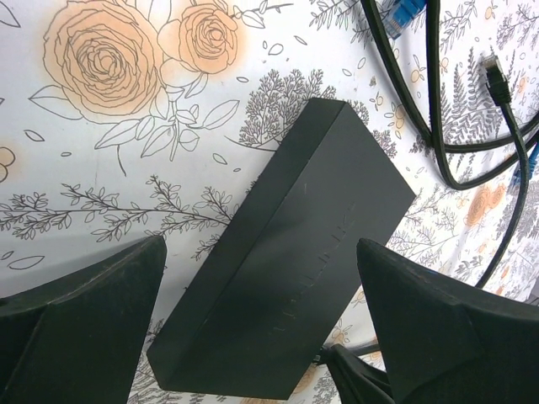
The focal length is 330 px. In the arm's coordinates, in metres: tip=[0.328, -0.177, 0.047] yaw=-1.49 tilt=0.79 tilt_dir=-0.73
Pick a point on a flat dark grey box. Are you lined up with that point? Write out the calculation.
Flat dark grey box: at (286, 261)
Where the gripper would land if lowered vertically: (250, 238)
Offset right in the image ≈ 0.018 m
Offset up in the image ≈ -0.015 m
Image right, in the arm's axes = (cos(yaw), sin(yaw)) = (cos(-1.49), sin(-1.49)) = (0.081, -0.997)
Image up, in the arm's axes = (-sin(yaw), cos(yaw)) = (0.997, 0.081)
Move = offset right × image right + offset up × image up = 0.018 × (0.081, -0.997) + (-0.015) × (0.997, 0.081) = (-0.013, -0.019) m
New position = tip + move = (0.328, -0.177) + (-0.013, -0.019) = (0.315, -0.196) m
Length of the move = √((-0.013)² + (-0.019)²) = 0.023 m
Lined up (within 0.02 m)? 0.023 ≥ 0.02, so no
